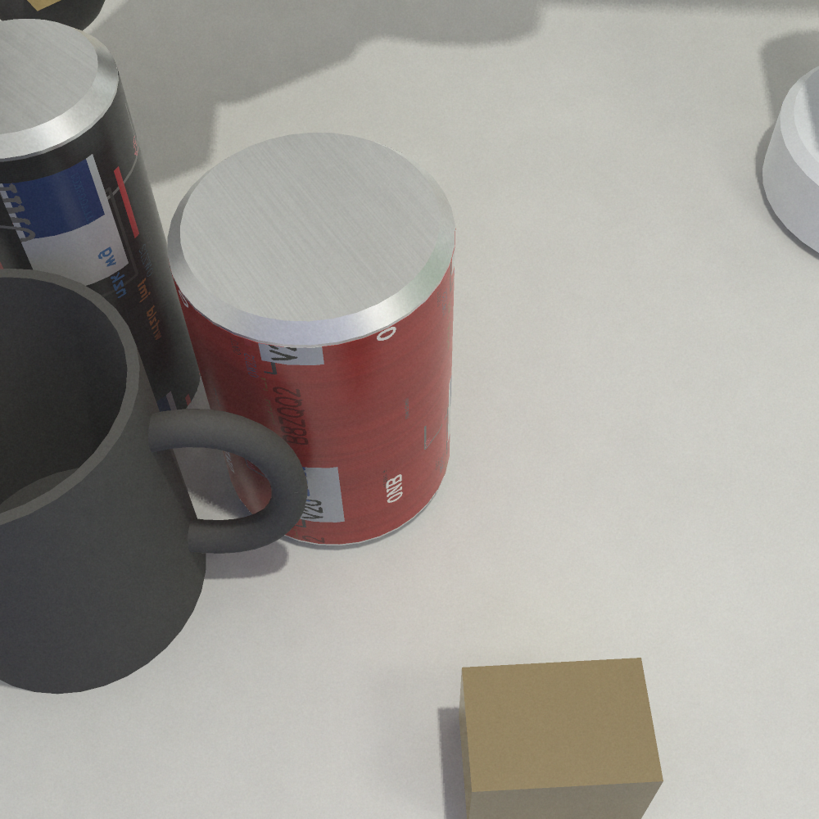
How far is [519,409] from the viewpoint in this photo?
38.1cm

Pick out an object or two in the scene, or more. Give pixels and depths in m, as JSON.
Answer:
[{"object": "can", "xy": [325, 322], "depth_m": 0.263}]

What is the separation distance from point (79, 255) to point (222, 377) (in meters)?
0.053

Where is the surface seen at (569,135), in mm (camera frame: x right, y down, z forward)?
(66, -114, 459)

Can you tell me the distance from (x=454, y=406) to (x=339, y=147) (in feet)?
0.377

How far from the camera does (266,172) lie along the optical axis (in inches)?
11.47

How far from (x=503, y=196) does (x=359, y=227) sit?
0.172 m

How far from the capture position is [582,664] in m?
0.290

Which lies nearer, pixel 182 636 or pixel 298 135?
pixel 298 135

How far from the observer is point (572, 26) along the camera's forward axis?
0.500 meters

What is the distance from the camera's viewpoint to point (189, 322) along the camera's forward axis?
0.929 ft

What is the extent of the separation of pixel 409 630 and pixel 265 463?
0.267ft

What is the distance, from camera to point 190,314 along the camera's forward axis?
0.278 m

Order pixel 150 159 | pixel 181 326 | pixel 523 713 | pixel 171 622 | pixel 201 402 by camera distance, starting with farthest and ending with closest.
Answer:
pixel 150 159, pixel 201 402, pixel 181 326, pixel 171 622, pixel 523 713

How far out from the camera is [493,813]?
0.950ft

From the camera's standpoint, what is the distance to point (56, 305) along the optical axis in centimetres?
29.5

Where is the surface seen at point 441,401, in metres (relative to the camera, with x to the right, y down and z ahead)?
(0.009, -0.002, 0.319)

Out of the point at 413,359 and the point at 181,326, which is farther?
the point at 181,326
